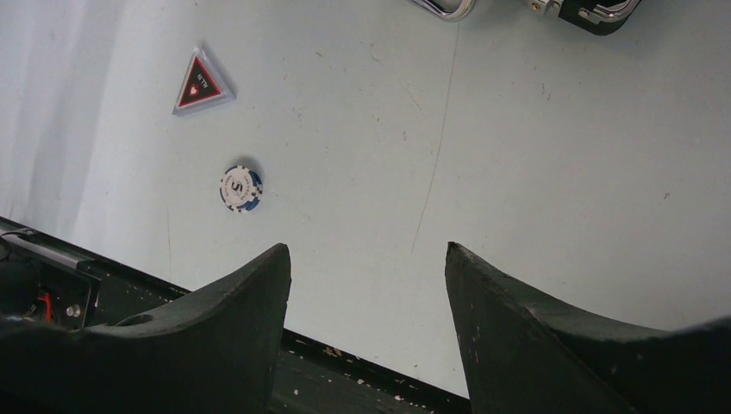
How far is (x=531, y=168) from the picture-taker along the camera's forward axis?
266 mm

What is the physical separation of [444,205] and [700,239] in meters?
0.162

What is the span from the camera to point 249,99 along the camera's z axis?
35.2 cm

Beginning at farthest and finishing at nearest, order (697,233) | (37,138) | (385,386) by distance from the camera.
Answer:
(37,138), (385,386), (697,233)

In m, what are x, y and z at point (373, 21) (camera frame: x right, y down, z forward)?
(0.004, -0.158, 0.312)

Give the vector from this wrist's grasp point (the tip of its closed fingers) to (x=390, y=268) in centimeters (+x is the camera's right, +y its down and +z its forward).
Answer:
(1.8, 3.1, 14.9)

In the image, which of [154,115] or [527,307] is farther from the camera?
[154,115]

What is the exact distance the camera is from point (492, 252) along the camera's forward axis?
0.894 feet

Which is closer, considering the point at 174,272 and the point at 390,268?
the point at 390,268

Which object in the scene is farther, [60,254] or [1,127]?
[1,127]

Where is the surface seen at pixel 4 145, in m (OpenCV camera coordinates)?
(-0.472, -0.082, 0.477)

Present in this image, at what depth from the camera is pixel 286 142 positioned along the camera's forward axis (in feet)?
1.100

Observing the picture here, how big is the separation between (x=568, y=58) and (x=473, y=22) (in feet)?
0.245

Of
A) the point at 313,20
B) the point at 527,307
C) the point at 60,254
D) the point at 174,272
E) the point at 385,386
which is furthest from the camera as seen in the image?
the point at 60,254

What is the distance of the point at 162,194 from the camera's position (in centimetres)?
38.3

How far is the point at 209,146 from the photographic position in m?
0.365

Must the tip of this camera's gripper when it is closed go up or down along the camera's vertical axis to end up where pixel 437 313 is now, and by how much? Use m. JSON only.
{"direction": "down", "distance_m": 0.063}

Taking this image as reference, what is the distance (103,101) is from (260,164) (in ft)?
0.756

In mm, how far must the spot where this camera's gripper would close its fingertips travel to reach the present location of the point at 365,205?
159

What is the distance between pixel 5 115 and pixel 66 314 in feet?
0.932

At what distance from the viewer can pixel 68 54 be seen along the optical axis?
44.3 centimetres

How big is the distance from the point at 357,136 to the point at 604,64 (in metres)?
0.186

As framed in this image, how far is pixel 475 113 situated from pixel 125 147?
1.214 feet

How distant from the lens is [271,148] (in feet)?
1.118

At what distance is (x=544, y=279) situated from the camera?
0.260m

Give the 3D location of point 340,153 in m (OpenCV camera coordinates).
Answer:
(-0.024, -0.047, 0.317)

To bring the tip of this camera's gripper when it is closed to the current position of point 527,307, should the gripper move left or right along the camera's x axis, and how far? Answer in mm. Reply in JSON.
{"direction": "right", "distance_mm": 36}
